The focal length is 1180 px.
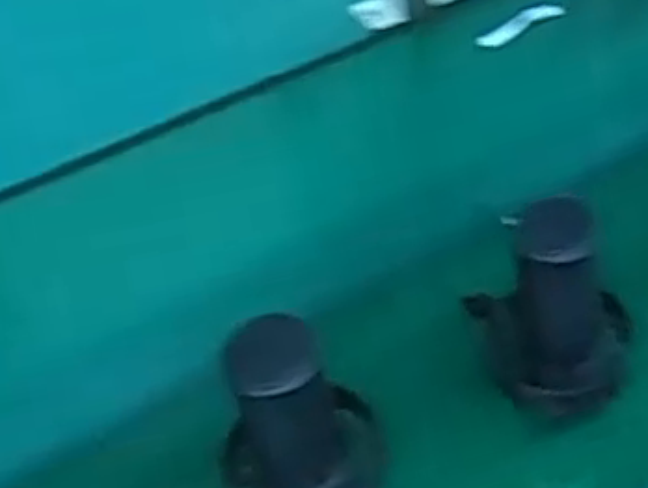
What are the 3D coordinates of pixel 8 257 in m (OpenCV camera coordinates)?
(-0.250, 0.010, 0.997)

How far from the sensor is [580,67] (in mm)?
1014

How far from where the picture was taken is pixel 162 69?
3.464 ft

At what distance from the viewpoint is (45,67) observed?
102.3 centimetres

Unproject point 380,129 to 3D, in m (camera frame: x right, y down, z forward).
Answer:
(0.051, -0.103, 1.060)

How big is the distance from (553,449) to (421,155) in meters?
0.282

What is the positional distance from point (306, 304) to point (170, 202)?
0.147 metres

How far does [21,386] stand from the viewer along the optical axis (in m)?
0.980

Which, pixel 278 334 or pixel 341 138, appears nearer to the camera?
pixel 278 334

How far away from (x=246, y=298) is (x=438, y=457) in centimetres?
21.2

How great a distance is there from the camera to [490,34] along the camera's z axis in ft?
3.466

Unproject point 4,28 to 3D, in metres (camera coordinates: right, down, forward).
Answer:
(-0.258, -0.177, 1.008)

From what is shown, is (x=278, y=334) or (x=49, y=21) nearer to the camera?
(x=278, y=334)

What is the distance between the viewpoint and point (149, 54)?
105.2cm

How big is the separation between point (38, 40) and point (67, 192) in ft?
0.423

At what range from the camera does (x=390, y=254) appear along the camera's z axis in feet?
3.397

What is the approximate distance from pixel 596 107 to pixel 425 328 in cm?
24.2

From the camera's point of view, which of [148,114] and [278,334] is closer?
[278,334]

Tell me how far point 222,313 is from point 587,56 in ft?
1.262

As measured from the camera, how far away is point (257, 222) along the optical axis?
1050 mm

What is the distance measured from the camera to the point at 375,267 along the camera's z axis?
3.391ft
